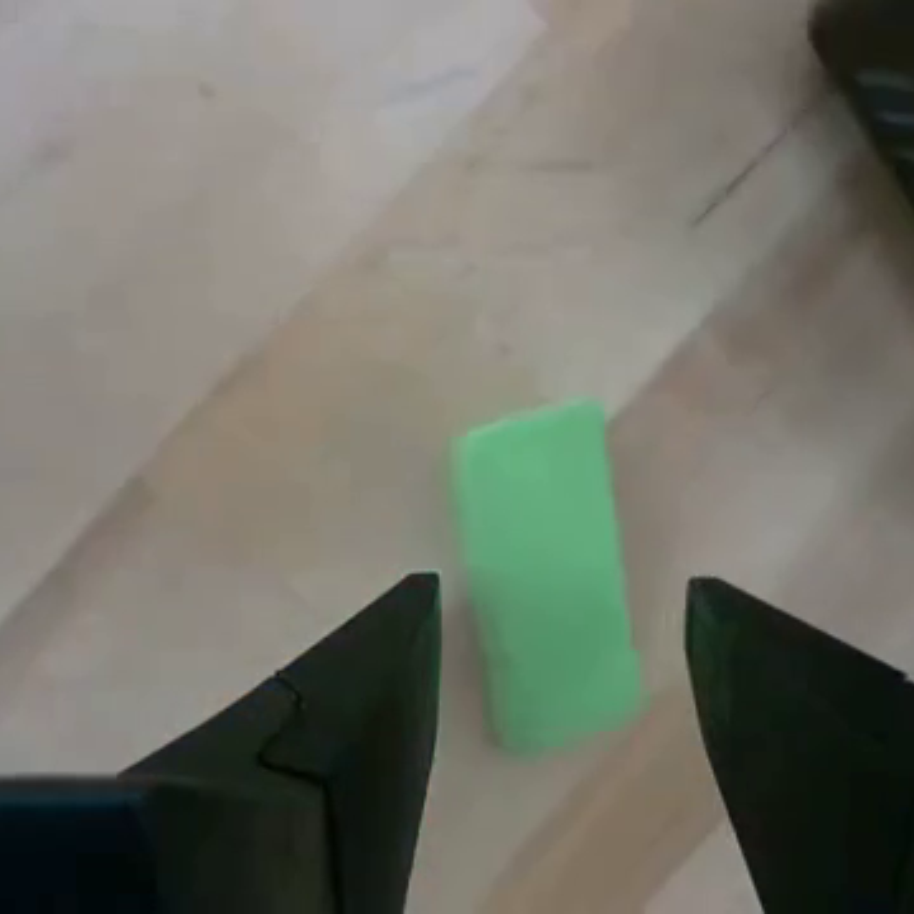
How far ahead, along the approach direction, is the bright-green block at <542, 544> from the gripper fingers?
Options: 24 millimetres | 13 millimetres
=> 13 millimetres
